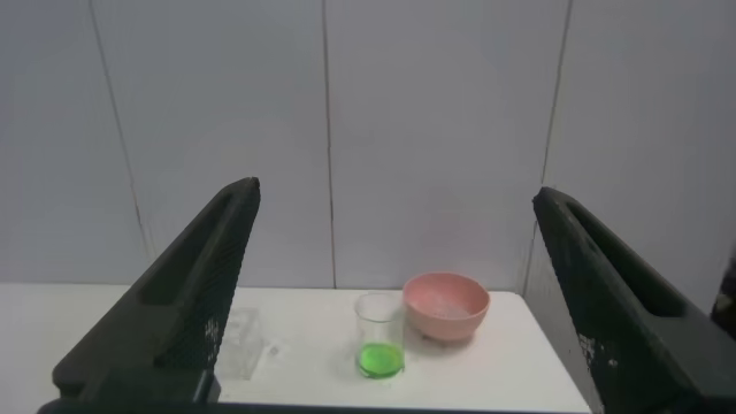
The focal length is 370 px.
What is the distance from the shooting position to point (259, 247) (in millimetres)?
776

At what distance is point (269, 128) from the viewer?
68.5 centimetres

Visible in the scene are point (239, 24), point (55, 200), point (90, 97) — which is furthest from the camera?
point (55, 200)

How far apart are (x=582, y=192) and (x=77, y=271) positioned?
1069 millimetres

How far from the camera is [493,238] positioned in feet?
2.44

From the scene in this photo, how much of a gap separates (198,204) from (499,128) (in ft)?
1.96

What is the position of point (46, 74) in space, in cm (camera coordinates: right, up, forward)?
(-57.7, 24.8, 66.9)

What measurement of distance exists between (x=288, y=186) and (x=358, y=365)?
34.9 centimetres

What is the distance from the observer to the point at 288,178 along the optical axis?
71.8cm

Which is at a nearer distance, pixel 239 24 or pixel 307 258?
pixel 239 24

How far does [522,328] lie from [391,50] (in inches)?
21.21

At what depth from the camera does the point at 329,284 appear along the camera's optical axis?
799 mm

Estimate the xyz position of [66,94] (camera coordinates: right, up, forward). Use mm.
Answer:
(-552, 214, 681)

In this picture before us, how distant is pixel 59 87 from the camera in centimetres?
67.7

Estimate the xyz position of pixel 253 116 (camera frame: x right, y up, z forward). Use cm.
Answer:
(-20.3, 17.2, 67.9)

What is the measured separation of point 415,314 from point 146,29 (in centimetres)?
66.2

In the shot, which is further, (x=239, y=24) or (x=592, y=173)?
(x=592, y=173)

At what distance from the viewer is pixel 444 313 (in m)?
0.69

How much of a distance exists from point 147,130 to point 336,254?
432 mm

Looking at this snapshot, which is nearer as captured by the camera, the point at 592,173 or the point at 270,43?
the point at 270,43

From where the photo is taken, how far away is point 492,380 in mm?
556

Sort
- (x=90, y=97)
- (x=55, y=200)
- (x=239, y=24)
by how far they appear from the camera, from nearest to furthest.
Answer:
1. (x=239, y=24)
2. (x=90, y=97)
3. (x=55, y=200)

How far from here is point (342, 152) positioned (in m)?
0.70
